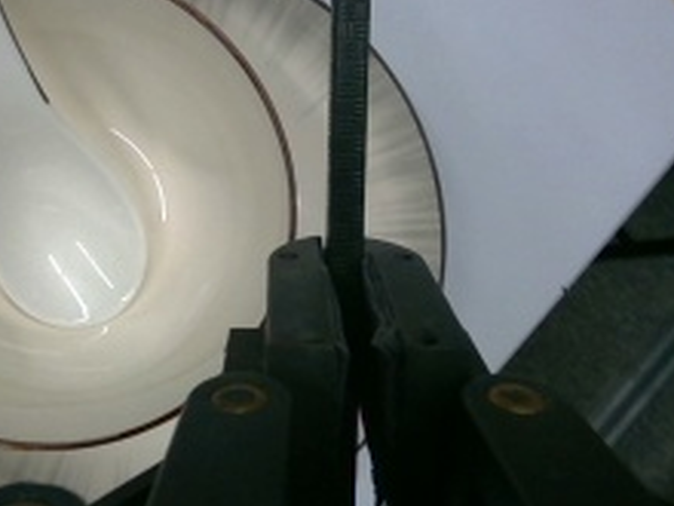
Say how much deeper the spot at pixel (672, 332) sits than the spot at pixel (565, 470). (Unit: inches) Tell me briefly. Just about 43.5 inches.
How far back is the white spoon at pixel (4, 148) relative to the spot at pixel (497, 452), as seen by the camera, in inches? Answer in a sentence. The white spoon at pixel (4, 148) is farther by 4.0 inches.
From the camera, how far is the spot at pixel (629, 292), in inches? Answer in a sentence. It's roughly 44.7 inches from the lens.
